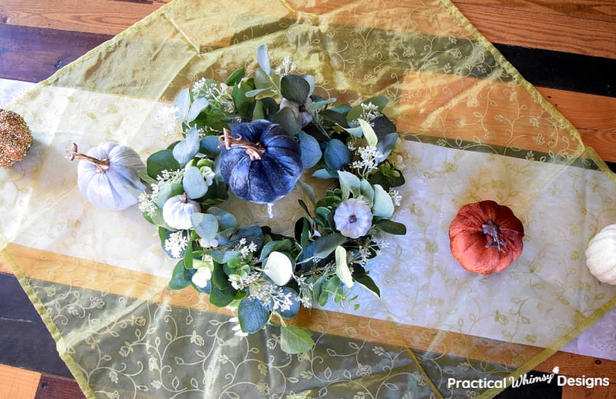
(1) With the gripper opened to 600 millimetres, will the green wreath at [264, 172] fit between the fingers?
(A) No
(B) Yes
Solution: B
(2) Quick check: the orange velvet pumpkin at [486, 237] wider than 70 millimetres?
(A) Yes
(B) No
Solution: A
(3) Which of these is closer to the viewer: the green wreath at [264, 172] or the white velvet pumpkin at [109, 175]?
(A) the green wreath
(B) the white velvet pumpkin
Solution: A
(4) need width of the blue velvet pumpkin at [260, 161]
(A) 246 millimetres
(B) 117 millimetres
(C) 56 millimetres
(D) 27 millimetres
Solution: B
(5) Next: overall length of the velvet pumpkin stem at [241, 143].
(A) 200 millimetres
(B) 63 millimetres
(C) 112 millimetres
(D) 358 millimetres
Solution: B
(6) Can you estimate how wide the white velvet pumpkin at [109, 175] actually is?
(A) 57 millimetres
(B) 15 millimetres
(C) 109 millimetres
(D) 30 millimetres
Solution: C
